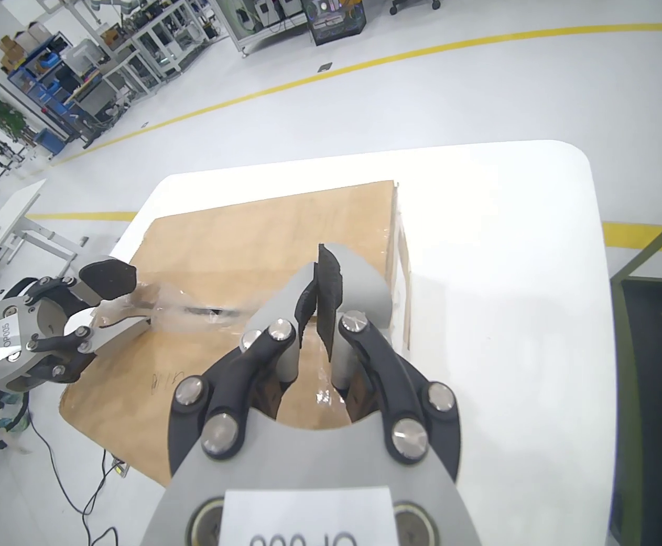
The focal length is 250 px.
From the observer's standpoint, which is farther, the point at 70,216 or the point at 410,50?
the point at 70,216

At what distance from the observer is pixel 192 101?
2.711 m

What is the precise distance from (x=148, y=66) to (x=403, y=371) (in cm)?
545.4

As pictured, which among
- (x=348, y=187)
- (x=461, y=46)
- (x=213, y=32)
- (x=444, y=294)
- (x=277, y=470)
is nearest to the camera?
(x=277, y=470)

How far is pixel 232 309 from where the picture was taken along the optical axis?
0.638 ft

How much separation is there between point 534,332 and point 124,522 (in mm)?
1548

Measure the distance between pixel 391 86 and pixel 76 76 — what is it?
5.302 meters

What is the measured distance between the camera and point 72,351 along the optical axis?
0.596ft

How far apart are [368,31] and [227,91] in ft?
4.942

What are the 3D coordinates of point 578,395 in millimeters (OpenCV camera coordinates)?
(229, 114, 225)

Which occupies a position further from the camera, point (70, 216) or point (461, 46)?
point (70, 216)

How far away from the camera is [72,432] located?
117.9cm

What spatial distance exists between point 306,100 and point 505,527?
2278 mm

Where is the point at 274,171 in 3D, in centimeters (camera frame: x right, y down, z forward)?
(-13.2, -22.7, 55.0)

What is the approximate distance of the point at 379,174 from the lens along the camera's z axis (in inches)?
17.01

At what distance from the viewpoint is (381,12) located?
2.127 m

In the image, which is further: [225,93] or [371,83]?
[225,93]

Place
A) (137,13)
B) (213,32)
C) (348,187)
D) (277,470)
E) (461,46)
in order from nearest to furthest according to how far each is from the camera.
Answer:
1. (277,470)
2. (348,187)
3. (461,46)
4. (137,13)
5. (213,32)

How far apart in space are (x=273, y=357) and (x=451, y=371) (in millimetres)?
254

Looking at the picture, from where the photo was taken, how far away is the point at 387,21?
200.7cm

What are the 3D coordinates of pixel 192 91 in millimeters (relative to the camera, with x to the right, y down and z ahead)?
(-1743, -2255, 2886)

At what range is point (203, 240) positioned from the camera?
253 mm

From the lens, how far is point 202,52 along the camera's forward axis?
145.11 inches
